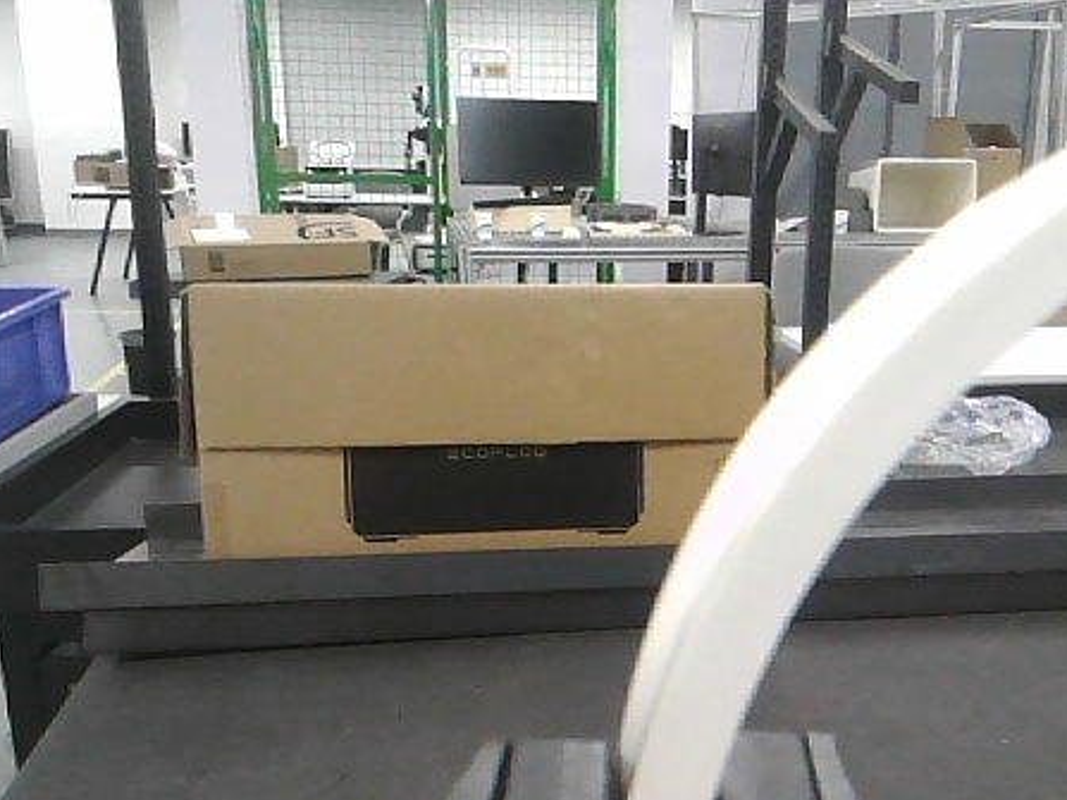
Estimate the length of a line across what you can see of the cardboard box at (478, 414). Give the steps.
Physical size ~ 21.0 cm
Opposite edges: (478, 285), (478, 548)
Apparent size = 548 - 285 = 263 px
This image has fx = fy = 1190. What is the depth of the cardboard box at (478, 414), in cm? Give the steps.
Depth = focal length * physical size / apparent size = 1190 * 21.0 / 263 = 95.0 cm
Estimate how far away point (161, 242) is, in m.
1.751
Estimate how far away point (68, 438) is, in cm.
156.3
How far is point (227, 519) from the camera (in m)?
0.926
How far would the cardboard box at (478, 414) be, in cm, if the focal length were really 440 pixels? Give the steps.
Depth = focal length * physical size / apparent size = 440 * 21.0 / 263 = 35.1 cm
